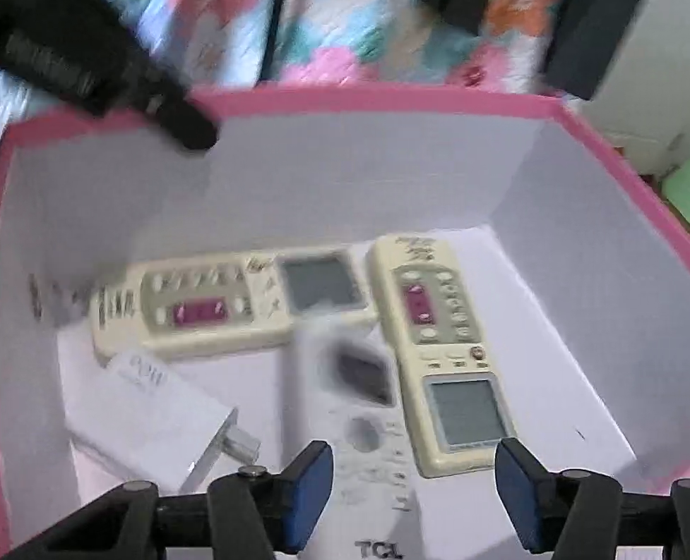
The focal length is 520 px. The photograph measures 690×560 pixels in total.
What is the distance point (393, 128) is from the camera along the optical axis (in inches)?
10.12

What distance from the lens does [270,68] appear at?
788mm

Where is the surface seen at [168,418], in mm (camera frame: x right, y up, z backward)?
(-77, -57, -213)

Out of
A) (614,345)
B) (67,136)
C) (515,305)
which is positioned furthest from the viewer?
(515,305)

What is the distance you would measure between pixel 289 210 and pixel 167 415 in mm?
122

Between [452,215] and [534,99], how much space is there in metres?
0.094

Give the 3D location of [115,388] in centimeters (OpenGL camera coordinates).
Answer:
(-10.4, -4.5, -21.6)

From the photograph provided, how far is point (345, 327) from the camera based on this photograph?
0.880 ft

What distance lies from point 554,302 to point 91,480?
280 millimetres

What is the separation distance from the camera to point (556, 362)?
30.3 cm

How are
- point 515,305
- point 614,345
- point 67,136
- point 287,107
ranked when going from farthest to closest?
1. point 515,305
2. point 614,345
3. point 287,107
4. point 67,136

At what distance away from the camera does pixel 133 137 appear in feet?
0.677

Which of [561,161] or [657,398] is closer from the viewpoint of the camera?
[657,398]

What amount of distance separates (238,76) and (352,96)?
658 millimetres

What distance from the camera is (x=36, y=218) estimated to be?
0.690 ft

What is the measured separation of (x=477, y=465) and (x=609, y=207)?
0.520 feet

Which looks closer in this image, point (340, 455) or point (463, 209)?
point (340, 455)

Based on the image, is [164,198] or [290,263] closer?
[164,198]

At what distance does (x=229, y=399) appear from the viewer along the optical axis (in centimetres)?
24.3

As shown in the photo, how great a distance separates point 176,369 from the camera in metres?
0.246

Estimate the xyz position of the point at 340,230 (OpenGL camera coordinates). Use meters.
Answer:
(-0.003, 0.028, -0.304)

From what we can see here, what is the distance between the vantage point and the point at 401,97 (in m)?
0.243

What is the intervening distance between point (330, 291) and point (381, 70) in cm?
64.3
